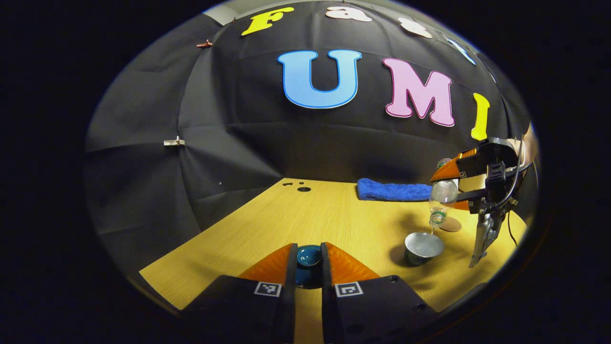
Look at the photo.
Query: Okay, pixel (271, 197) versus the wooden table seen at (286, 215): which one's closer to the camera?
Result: The wooden table seen at (286, 215), I think.
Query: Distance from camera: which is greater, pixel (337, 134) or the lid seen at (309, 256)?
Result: The farther one is pixel (337, 134).
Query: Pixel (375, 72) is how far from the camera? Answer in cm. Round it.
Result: Maybe 43 cm.
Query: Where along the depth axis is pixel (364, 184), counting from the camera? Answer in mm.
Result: Maybe 605 mm.
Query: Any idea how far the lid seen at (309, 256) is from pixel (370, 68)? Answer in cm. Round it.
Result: Approximately 69 cm.
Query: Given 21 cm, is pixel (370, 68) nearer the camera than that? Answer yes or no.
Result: No.
